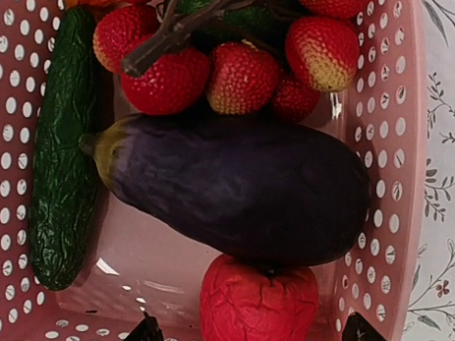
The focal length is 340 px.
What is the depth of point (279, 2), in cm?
14.0
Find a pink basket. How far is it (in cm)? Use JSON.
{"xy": [43, 339], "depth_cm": 15.3}
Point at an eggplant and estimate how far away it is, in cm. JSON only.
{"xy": [270, 192], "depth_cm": 13.5}
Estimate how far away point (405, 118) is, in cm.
14.0
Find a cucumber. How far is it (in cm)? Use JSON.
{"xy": [65, 186], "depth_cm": 16.2}
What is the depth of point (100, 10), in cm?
18.3
